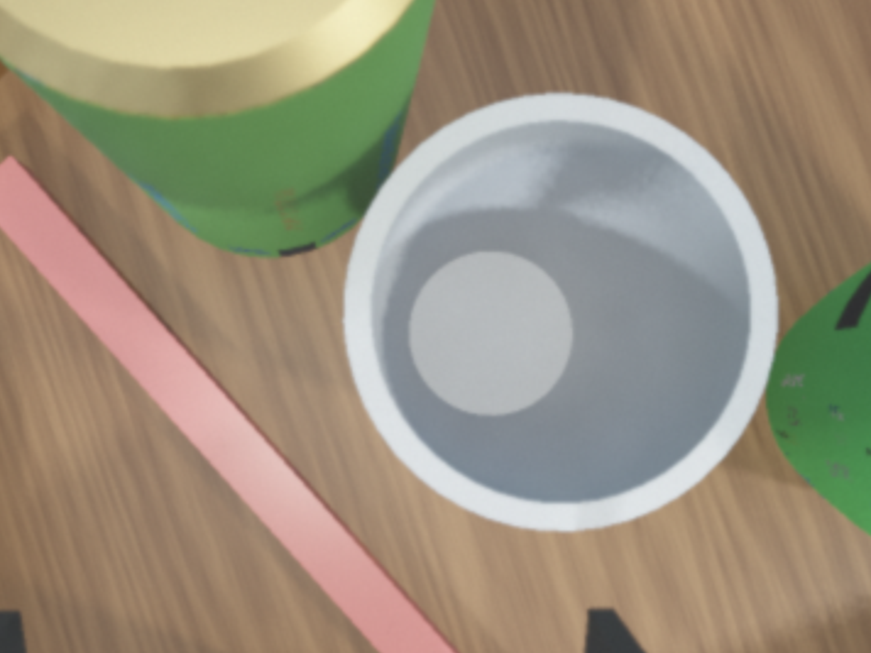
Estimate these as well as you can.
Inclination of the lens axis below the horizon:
83 deg
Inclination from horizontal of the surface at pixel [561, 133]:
87 deg
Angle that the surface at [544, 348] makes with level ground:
0 deg
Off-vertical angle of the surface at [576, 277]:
17 deg
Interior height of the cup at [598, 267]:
6.8 cm
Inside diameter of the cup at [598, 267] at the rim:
6.4 cm
